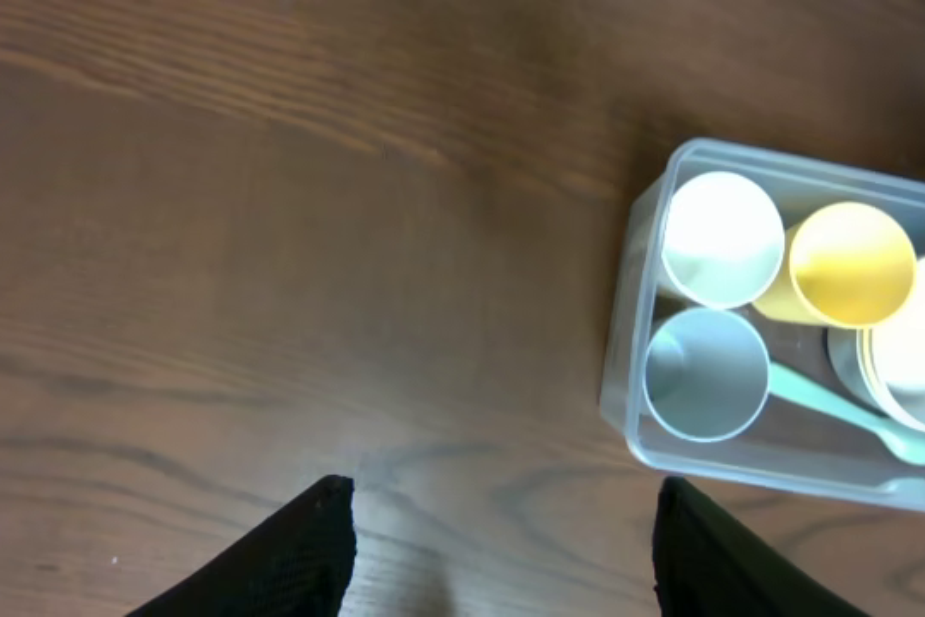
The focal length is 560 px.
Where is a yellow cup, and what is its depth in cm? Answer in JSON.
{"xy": [843, 283], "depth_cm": 35.3}
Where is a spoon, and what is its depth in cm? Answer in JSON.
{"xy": [915, 446], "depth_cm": 41.1}
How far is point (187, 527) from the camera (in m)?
0.367
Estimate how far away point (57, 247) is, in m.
0.366
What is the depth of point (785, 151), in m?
0.422
